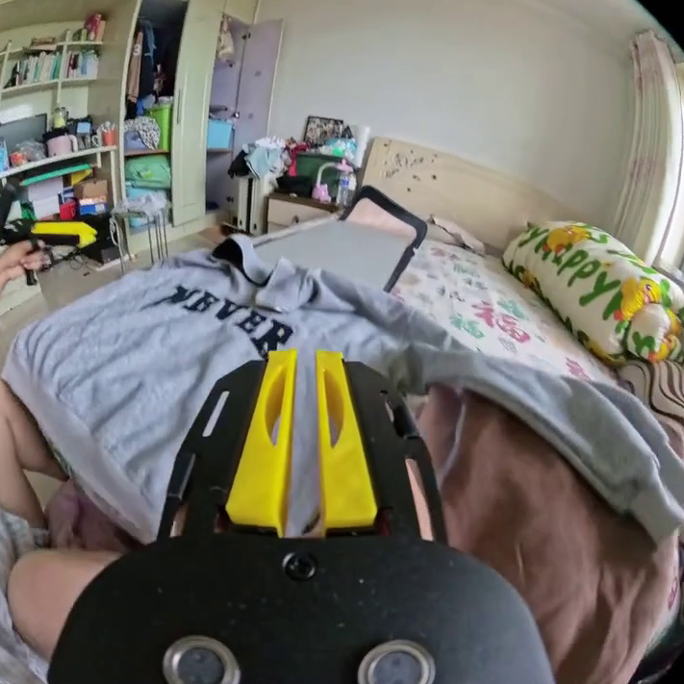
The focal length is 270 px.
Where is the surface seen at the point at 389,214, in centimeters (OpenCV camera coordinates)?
(35.3, -91.1, 181.4)

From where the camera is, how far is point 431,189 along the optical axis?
2181 mm

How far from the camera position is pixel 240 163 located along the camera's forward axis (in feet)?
6.737

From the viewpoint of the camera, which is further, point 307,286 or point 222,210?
point 222,210

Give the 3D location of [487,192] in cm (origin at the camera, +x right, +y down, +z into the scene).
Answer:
(131.9, -131.3, 203.1)

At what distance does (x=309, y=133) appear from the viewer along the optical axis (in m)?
2.328

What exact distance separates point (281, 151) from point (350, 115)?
0.799 metres

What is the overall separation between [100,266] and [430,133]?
3191mm

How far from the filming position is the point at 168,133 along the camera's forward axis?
1.774 meters

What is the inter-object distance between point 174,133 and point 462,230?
106.38 inches

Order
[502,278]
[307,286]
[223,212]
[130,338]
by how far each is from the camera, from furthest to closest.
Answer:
[223,212], [502,278], [307,286], [130,338]

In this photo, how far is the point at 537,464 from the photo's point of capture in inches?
7.95

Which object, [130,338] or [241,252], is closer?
[130,338]

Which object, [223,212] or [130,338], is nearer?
[130,338]

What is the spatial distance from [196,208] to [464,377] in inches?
126.30

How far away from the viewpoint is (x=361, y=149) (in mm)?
2183

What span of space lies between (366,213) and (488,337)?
4.544ft

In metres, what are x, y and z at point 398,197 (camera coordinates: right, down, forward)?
(0.551, -1.325, 2.292)

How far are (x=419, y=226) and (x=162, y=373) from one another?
192.9 cm

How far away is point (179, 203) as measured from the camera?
7.477 ft

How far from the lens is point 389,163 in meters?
2.207

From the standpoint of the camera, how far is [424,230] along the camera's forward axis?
1.845m

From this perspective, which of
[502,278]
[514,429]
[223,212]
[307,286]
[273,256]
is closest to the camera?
[514,429]
